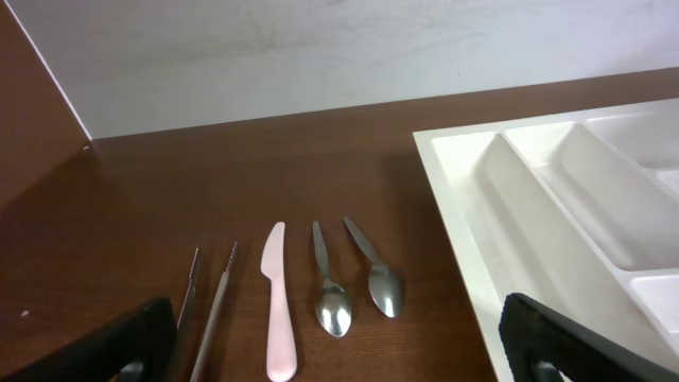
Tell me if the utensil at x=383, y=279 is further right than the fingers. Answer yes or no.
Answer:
yes
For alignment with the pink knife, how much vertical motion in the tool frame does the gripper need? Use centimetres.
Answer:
down: 14.5 cm
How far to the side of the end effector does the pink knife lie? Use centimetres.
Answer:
left: 4.2 cm
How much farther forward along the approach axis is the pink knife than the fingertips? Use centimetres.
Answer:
about 10.1 cm
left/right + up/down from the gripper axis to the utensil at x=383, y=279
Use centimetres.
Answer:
right: 3.6 cm, then down: 11.7 cm
